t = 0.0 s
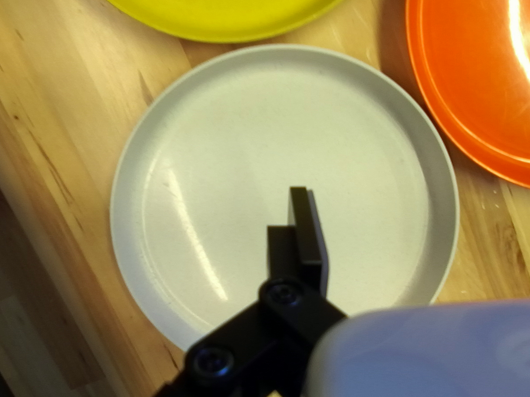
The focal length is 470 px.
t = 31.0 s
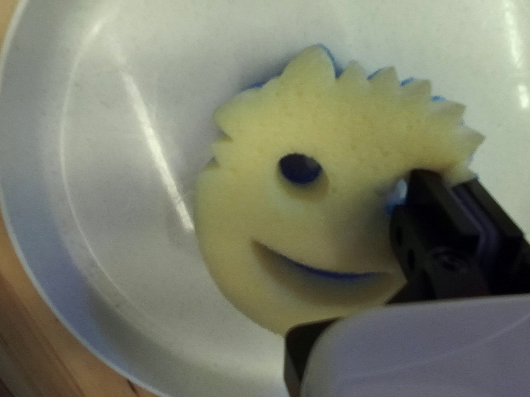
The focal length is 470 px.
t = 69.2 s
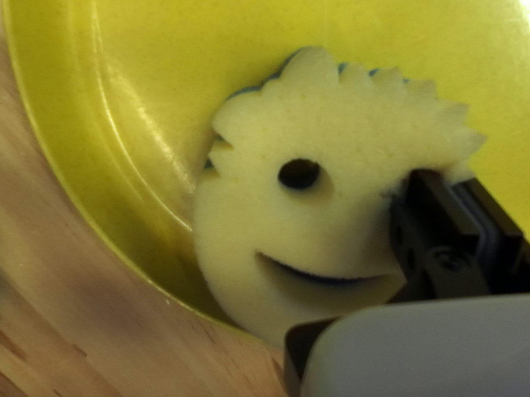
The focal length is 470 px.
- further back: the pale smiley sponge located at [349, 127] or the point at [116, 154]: The point at [116, 154].
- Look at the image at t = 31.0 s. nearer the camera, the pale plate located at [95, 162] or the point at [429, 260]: The point at [429, 260].
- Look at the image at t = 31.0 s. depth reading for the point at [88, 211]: 20 cm.
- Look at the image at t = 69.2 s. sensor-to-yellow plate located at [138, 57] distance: 17 cm.
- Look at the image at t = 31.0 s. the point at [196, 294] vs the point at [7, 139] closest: The point at [7, 139].
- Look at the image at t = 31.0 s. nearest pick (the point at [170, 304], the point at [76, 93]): The point at [76, 93].
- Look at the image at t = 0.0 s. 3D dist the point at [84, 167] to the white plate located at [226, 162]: 11 cm.
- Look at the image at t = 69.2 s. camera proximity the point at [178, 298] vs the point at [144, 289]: The point at [178, 298].
